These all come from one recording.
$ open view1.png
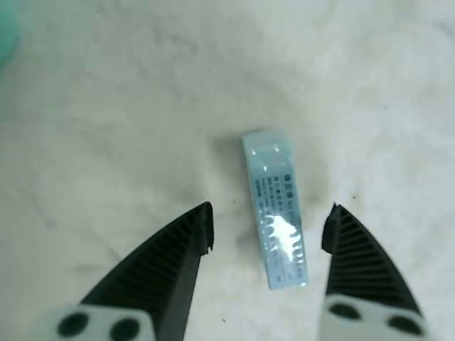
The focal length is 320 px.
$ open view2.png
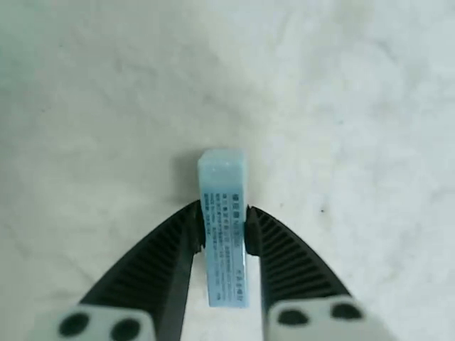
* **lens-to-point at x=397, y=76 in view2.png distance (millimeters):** 118
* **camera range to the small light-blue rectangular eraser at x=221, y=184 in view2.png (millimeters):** 115
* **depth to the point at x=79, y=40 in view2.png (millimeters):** 114
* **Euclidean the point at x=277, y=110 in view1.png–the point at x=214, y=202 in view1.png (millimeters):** 45
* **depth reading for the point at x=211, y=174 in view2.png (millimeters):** 114
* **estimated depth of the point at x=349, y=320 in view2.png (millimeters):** 73
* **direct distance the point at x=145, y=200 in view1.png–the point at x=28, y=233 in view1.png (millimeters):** 55
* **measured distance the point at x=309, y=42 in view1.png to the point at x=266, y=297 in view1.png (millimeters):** 110
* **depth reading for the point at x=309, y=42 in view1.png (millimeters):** 113
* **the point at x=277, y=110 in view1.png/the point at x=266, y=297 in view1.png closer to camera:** point at x=277, y=110 in view1.png
